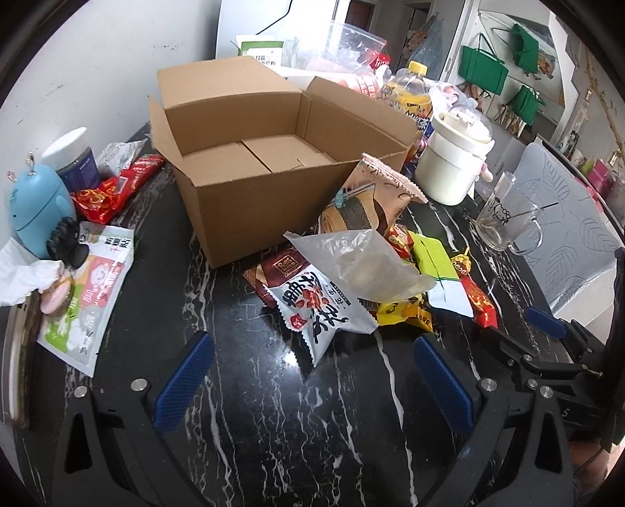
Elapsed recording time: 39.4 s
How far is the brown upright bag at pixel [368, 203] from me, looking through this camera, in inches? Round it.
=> 8
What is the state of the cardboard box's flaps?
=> Open
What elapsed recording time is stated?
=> The stated elapsed recording time is 39.4 seconds.
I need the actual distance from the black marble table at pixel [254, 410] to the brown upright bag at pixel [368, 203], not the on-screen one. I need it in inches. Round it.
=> 7
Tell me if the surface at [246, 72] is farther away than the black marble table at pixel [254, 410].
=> Yes.
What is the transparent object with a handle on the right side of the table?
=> It is a clear glass mug.
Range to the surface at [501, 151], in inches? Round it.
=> 57
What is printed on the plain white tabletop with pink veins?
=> The tabletop is in fact black with white veins, and it has a marble-like pattern.
